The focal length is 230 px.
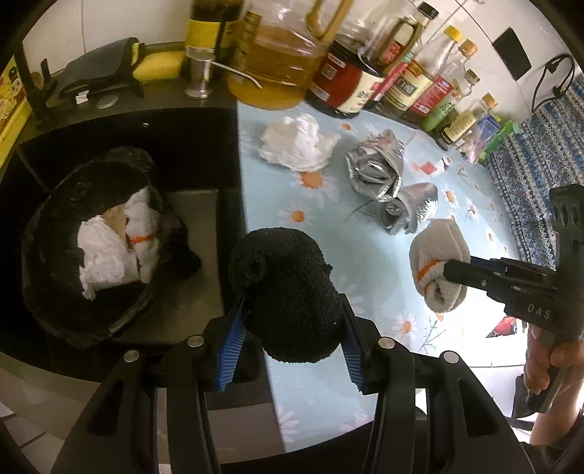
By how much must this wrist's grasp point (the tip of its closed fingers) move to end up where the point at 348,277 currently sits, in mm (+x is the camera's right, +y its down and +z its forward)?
(56, 0, 90)

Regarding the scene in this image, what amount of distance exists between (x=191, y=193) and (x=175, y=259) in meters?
0.198

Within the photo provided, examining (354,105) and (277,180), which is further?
(354,105)

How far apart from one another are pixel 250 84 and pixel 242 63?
0.031m

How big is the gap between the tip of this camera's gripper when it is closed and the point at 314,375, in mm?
97

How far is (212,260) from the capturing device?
357mm

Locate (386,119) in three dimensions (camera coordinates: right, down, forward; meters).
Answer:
(0.181, -0.242, 0.364)

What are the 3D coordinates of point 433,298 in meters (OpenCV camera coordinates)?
(0.129, 0.051, 0.175)

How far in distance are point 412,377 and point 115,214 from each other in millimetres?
379

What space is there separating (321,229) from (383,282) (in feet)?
0.302

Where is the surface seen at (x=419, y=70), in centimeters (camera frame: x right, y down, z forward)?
(21.3, -29.2, 25.1)

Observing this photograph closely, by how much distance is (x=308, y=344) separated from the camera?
0.091 meters

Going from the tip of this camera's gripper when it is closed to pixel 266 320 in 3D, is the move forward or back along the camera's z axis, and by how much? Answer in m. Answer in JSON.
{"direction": "back", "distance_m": 0.039}

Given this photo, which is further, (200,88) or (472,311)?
(472,311)

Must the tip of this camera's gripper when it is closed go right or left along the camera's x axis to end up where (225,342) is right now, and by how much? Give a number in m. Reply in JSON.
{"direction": "left", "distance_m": 0.026}

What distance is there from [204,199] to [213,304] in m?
0.186

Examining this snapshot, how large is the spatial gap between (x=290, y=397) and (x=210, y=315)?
0.686 feet

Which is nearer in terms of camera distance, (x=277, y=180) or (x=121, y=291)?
(x=277, y=180)

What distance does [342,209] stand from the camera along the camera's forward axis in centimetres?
24.6

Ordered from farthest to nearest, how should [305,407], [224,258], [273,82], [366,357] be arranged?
[224,258]
[273,82]
[305,407]
[366,357]

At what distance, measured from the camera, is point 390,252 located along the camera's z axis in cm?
25.1

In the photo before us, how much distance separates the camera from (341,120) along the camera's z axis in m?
0.308

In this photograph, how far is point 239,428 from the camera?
14.1cm

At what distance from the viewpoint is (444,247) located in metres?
0.162

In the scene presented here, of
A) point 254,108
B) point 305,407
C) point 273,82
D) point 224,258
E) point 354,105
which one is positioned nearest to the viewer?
point 305,407

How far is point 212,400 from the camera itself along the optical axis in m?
0.143

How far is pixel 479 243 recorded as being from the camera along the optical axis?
36.0 centimetres
